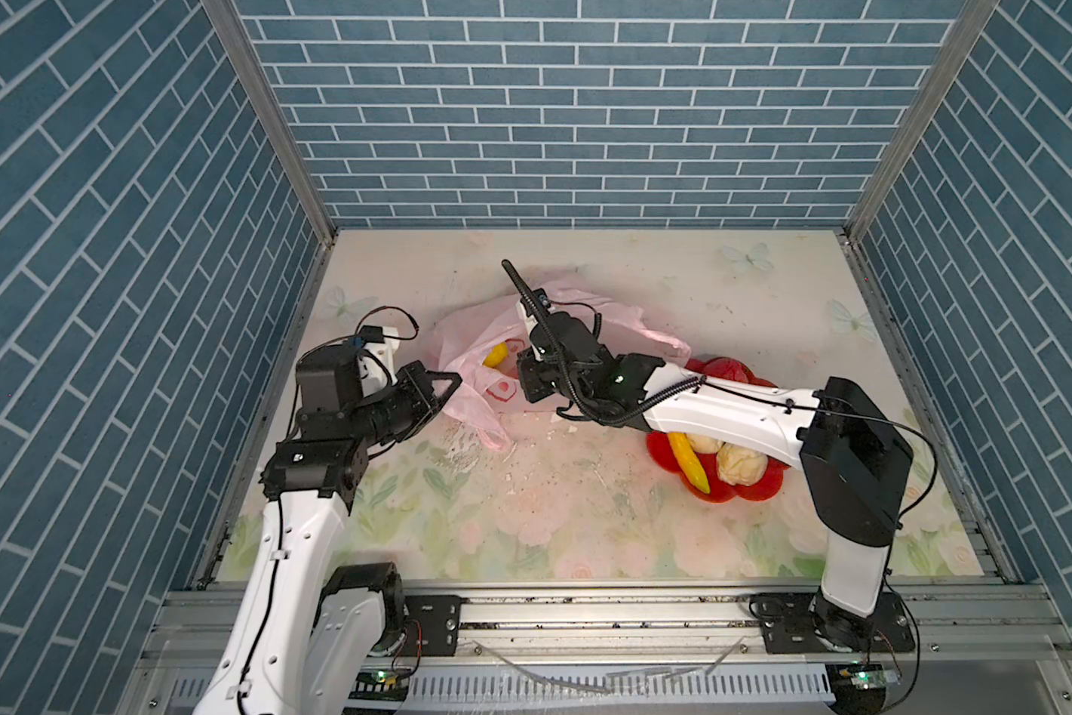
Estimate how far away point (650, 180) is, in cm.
116.7
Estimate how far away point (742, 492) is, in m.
0.846
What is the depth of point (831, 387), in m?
0.513
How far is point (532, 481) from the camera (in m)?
0.886
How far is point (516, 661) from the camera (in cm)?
73.5
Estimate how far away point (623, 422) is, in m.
0.617
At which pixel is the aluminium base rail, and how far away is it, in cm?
(465, 654), 73.7 cm
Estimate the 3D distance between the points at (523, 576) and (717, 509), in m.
0.307
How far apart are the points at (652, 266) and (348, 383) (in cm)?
72.2
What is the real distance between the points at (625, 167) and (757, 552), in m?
0.731
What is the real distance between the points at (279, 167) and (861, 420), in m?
1.081
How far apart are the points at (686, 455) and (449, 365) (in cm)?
39.2
